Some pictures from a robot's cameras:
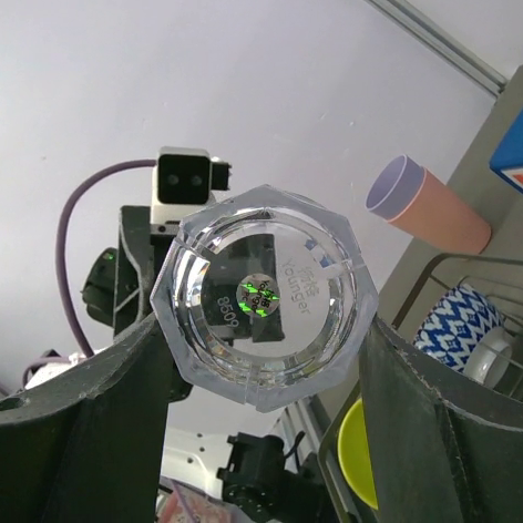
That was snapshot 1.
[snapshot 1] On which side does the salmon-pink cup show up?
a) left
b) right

b

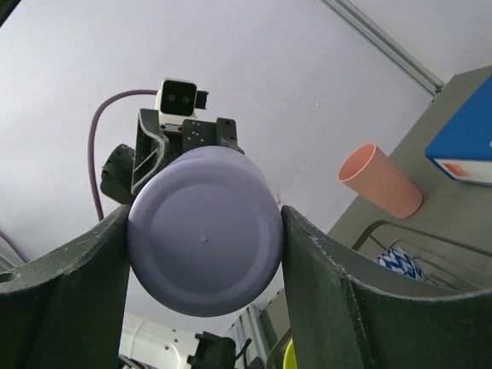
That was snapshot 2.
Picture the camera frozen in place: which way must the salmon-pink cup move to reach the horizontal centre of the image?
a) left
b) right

a

